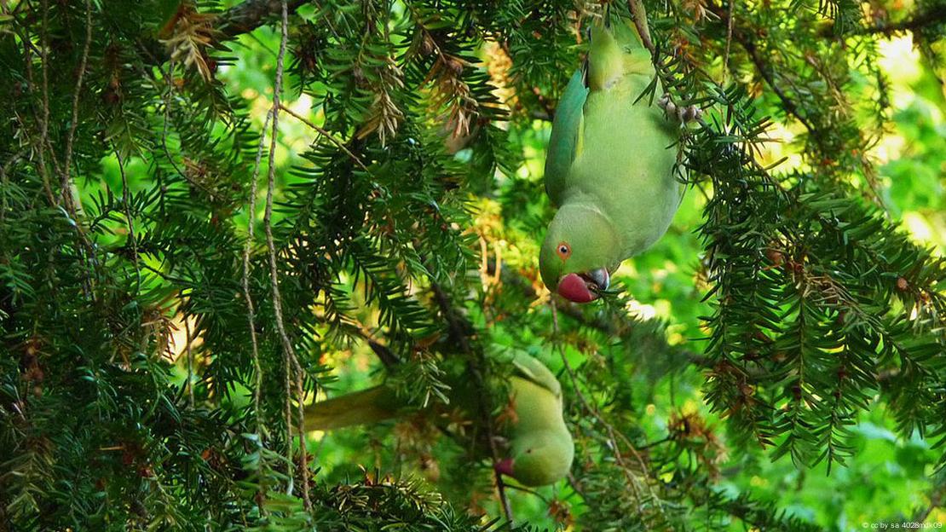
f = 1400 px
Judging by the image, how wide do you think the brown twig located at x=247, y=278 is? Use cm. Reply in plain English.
Edge to edge, the brown twig located at x=247, y=278 spans 0.4 cm.
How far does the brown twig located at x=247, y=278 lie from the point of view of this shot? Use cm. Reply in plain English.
The brown twig located at x=247, y=278 sits 81.4 cm from the camera.
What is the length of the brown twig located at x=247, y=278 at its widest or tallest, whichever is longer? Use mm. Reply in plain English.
In the real world, the longest dimension of the brown twig located at x=247, y=278 is about 180 mm.
